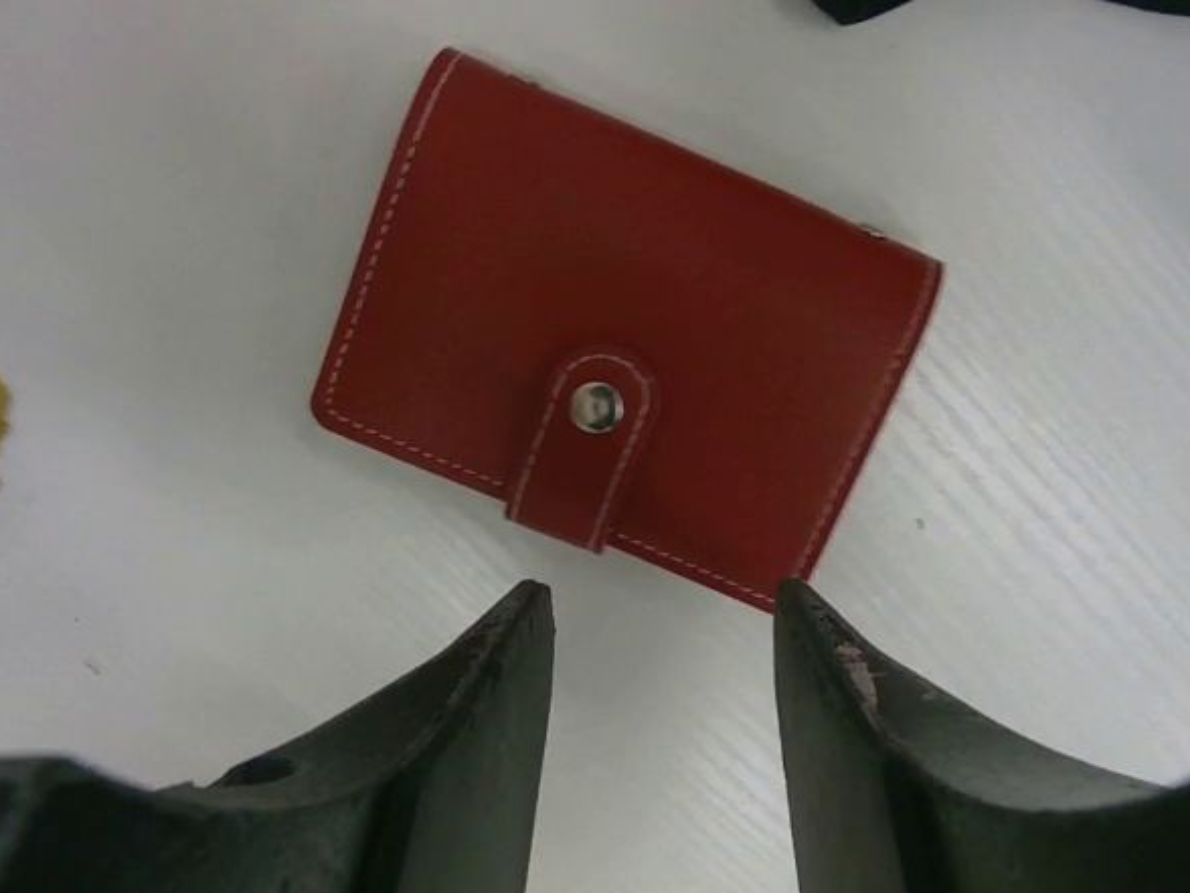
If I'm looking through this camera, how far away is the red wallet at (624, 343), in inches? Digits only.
6.5
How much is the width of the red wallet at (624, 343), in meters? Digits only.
0.103
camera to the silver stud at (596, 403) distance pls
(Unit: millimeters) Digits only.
165
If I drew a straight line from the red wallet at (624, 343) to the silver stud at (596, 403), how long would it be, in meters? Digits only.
0.013
